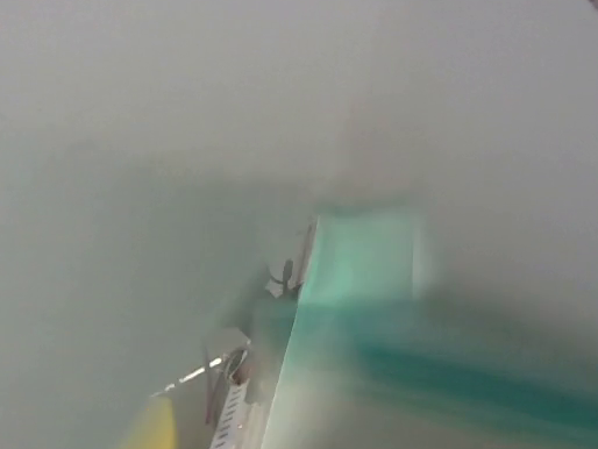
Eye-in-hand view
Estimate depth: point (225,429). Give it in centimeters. 52.9cm
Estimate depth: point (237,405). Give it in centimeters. 55.4cm
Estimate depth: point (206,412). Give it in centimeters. 59.3cm
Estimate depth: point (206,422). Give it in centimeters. 57.1cm
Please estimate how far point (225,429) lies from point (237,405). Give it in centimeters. 3.4cm
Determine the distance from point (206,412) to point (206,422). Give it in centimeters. 2.3cm
